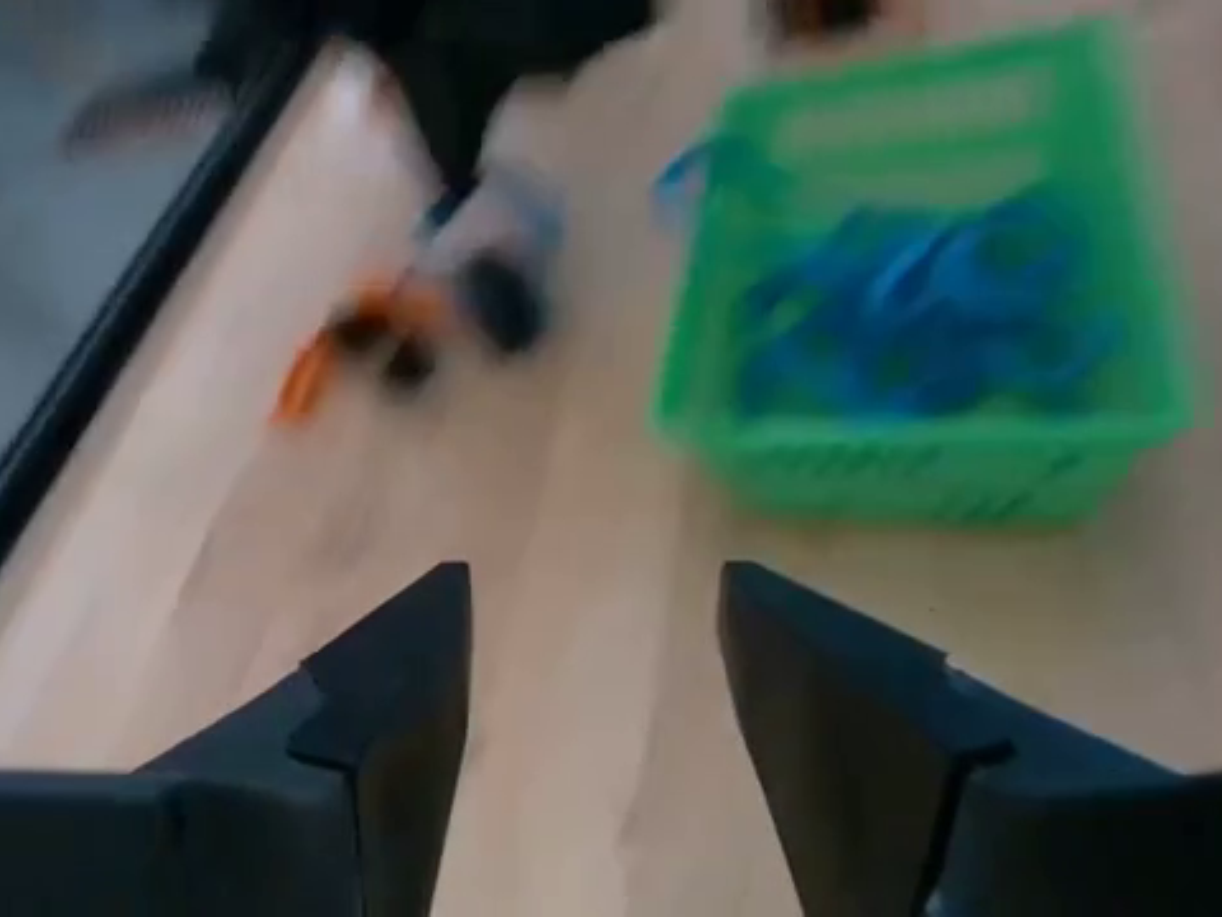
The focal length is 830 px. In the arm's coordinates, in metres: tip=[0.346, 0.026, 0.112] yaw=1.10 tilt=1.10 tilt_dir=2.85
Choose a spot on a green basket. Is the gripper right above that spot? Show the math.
Green basket: pixel (938, 128)
Where the gripper would land: (744, 862)
Offset right in the image ≈ 0.103 m
Offset up in the image ≈ 0.196 m
Image right, in the arm's axes = (cos(yaw), sin(yaw)) = (cos(1.10), sin(1.10)) = (0.454, 0.891)
Image up, in the arm's axes = (-sin(yaw), cos(yaw)) = (-0.891, 0.454)
Move = offset right × image right + offset up × image up = 0.103 × (0.454, 0.891) + 0.196 × (-0.891, 0.454) = (-0.128, 0.181) m
Goal = tip + move = (0.346, 0.026) + (-0.128, 0.181) = (0.218, 0.207) m
Distance to move = √((-0.128)² + 0.181²) = 0.222 m
Lined up (within 0.02 m)? 0.222 ≥ 0.02, so no
